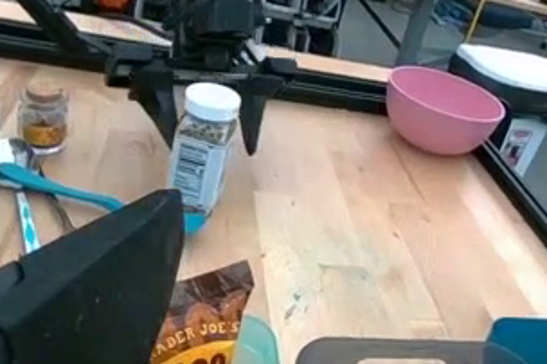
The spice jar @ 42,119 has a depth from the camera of 20.1 inches.
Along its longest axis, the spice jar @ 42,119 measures 2.6 inches.
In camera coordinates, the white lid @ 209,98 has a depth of 17.5 inches.
